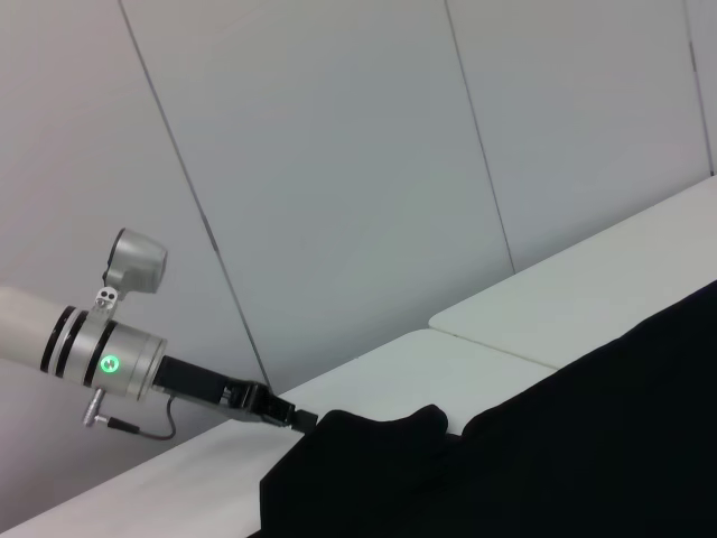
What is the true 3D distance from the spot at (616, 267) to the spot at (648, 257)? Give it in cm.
about 4.1 cm
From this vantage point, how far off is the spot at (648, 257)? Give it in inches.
about 33.1 in
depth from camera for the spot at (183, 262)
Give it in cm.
about 78.7 cm
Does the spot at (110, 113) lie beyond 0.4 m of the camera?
yes
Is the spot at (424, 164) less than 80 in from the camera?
yes
